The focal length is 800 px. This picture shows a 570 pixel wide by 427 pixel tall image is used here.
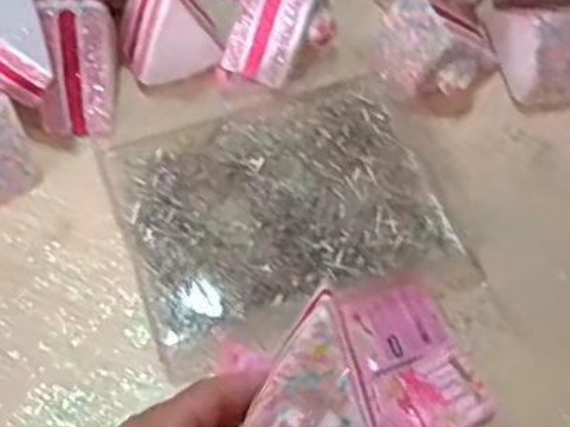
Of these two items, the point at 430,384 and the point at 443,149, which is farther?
the point at 443,149

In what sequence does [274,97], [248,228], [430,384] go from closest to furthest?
[430,384] → [248,228] → [274,97]

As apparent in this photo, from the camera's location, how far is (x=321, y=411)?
328 mm

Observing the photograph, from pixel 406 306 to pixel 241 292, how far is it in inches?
4.14

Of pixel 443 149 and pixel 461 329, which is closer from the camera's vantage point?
pixel 461 329

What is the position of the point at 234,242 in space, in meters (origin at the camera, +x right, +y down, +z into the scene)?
(-0.033, 0.019, 0.527)

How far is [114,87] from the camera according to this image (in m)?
0.57

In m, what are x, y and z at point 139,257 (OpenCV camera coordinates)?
(-0.096, 0.029, 0.524)

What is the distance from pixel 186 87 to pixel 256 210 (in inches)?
4.56

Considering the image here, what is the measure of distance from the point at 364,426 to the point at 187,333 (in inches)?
7.63

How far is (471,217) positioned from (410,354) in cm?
11.2

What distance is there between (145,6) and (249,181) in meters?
0.14

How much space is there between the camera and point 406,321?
1.664 ft

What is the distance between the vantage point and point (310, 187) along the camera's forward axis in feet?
1.80

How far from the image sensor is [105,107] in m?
0.57

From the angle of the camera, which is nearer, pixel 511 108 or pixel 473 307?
pixel 473 307

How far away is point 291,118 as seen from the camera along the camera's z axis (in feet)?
1.91

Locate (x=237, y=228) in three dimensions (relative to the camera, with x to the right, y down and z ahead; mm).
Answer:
(-32, 10, 531)

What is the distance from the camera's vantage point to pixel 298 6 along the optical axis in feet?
1.88

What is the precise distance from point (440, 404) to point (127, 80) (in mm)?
313

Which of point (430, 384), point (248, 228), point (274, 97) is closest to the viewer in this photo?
point (430, 384)

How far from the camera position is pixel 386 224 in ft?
1.76

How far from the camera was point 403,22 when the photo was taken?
56.1cm
